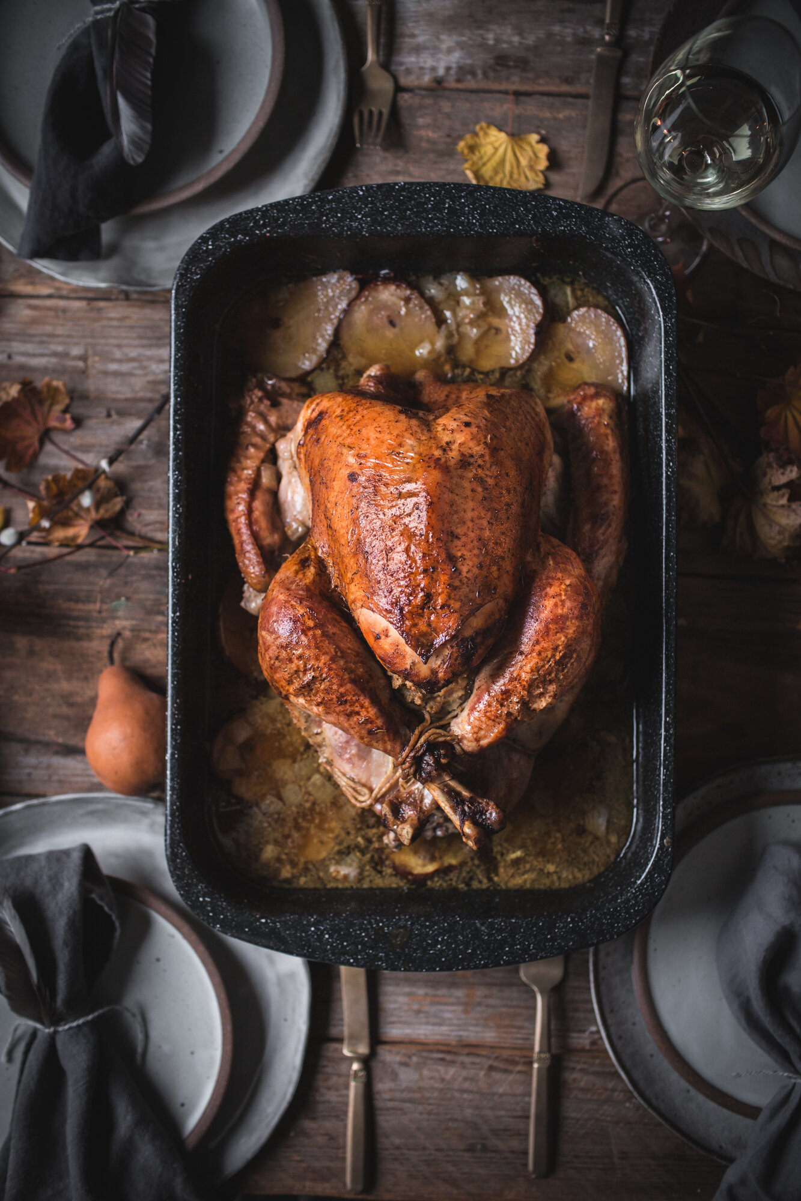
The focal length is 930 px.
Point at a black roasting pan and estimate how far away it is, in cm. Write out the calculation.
Position in the image: (197, 556)
Endpoints: (420, 184), (420, 964)
Span in the image = 964 - 184 = 780 px
True span ≈ 44.2 cm
Distance from the camera = focal length * true span / span in the image = 930 * 44.2 / 780 = 52.7 cm
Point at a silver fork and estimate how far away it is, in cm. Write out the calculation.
Position in the image: (541, 1060)
Endpoints: (539, 1173), (544, 959)
Span in the image = sqrt((544 - 539)^2 + (1173 - 959)^2) = 214 px
True span ≈ 14.0 cm
Distance from the camera = focal length * true span / span in the image = 930 * 14.0 / 214 = 60.8 cm
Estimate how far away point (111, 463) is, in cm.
62.1
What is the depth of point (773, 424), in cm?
59.2
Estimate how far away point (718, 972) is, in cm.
59.2
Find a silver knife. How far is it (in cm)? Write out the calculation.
Position in the image: (356, 1072)
Endpoints: (354, 969), (356, 1190)
Span in the image = sqrt((356 - 354)^2 + (1190 - 969)^2) = 221 px
True span ≈ 14.5 cm
Distance from the camera = focal length * true span / span in the image = 930 * 14.5 / 221 = 61.0 cm
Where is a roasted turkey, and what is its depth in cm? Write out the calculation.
Position in the image: (428, 581)
Endpoints: (414, 379), (443, 830)
Span in the image = sqrt((443 - 414)^2 + (830 - 379)^2) = 452 px
True span ≈ 23.0 cm
Distance from the camera = focal length * true span / span in the image = 930 * 23.0 / 452 = 47.3 cm
